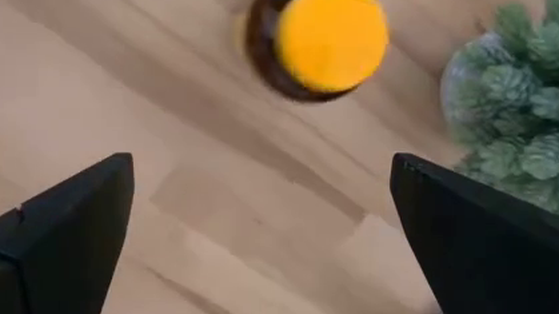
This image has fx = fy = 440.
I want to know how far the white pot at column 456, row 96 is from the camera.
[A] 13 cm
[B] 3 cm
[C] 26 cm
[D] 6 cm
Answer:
[C]
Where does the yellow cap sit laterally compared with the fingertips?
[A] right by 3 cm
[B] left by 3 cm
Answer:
[A]
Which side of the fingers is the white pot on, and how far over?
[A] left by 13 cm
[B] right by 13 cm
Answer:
[B]
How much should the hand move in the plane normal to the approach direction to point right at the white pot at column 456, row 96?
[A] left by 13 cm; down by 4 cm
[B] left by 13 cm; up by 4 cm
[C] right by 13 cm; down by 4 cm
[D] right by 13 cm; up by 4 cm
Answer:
[C]
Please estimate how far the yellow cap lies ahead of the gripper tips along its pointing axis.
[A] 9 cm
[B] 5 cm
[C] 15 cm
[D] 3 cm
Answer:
[A]
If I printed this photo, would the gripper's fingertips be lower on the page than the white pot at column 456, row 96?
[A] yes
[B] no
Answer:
[A]
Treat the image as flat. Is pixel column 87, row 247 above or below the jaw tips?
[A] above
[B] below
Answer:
[B]
